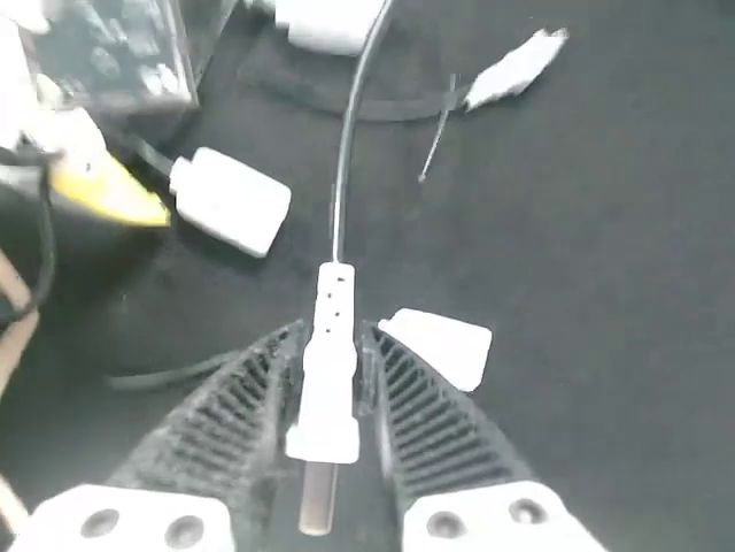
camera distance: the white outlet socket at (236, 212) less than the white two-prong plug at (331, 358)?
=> no
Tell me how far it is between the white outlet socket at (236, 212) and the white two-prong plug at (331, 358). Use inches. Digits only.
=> 6.0
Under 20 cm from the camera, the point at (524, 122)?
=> no
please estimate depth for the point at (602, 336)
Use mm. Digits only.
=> 299
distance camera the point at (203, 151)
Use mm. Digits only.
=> 257
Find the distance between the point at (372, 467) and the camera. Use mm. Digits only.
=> 262
